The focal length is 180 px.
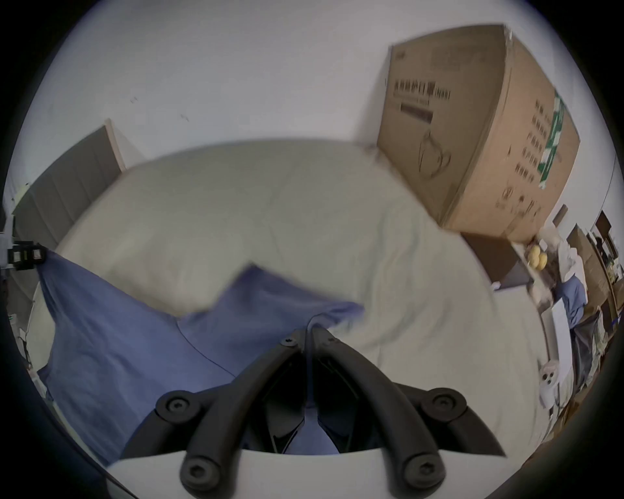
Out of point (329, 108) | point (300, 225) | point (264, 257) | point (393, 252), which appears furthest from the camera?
point (329, 108)

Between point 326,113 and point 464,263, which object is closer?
point 464,263

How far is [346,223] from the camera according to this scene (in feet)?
1.104

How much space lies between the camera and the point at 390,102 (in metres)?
0.538

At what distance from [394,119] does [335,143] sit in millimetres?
264

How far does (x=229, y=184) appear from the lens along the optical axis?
1.383 ft

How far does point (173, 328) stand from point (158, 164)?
84.3 cm

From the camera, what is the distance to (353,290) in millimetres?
246

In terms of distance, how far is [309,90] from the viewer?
0.576m

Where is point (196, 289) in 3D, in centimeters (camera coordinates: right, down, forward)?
(-16.8, 5.7, 23.1)

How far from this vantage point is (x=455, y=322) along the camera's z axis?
8.31 inches

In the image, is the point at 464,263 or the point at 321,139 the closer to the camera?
the point at 464,263

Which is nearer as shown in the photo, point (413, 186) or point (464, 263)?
point (464, 263)

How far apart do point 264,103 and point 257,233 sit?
26.71 inches

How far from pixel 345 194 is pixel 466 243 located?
310mm

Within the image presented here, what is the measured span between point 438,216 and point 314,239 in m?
0.300

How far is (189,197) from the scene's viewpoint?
387mm

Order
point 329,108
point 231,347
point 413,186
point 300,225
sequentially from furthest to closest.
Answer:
point 329,108
point 413,186
point 300,225
point 231,347

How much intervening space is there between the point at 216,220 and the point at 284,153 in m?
0.374

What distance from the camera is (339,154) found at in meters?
0.590

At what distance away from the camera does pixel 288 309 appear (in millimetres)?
211

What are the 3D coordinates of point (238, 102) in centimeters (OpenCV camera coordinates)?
(-31.9, -64.1, 59.1)

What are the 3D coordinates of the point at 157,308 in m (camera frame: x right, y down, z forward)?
(-0.230, 0.087, 0.202)
